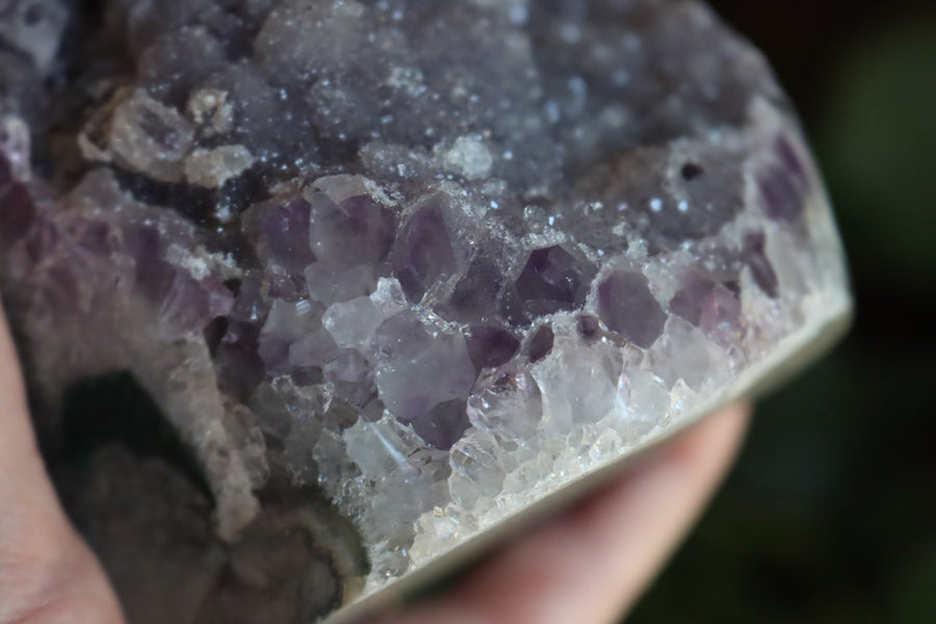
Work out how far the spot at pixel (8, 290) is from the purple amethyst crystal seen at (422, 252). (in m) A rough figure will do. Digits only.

0.06

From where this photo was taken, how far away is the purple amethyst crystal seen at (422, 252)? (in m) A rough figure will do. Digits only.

0.15

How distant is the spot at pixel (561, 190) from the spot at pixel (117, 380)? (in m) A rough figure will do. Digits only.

0.06

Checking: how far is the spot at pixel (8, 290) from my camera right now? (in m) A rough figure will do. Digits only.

0.17

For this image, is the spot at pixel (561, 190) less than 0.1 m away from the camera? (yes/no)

No

